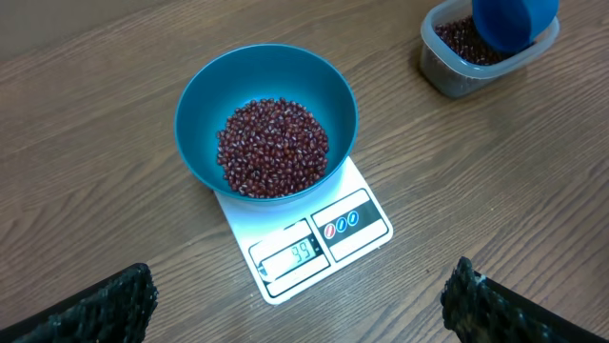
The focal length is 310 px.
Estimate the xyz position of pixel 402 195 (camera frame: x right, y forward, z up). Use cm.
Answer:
(11.5, 36.5, -2.8)

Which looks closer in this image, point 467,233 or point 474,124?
point 467,233

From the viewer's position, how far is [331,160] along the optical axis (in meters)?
0.326

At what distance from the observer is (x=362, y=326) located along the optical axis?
0.310m

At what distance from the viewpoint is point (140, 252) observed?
33.5 centimetres

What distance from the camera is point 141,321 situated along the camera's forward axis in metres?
0.090

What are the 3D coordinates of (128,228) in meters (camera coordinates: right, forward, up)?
(-0.199, 0.346, -0.063)

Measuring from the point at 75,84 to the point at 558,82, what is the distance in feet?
2.226

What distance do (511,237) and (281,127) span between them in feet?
0.944

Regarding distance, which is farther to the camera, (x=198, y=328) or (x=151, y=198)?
(x=151, y=198)

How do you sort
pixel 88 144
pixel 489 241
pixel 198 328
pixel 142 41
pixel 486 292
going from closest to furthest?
pixel 486 292 → pixel 198 328 → pixel 489 241 → pixel 88 144 → pixel 142 41

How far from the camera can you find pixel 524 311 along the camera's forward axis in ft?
0.219

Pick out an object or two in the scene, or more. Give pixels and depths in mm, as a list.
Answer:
- beans (273,148): 327 mm
- scale (327,233): 328 mm
- bowl (194,105): 307 mm

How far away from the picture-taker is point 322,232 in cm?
32.8

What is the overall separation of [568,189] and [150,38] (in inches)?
23.64

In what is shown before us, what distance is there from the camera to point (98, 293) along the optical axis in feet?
0.237

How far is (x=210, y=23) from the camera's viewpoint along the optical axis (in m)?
0.472

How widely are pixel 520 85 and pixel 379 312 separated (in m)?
0.369
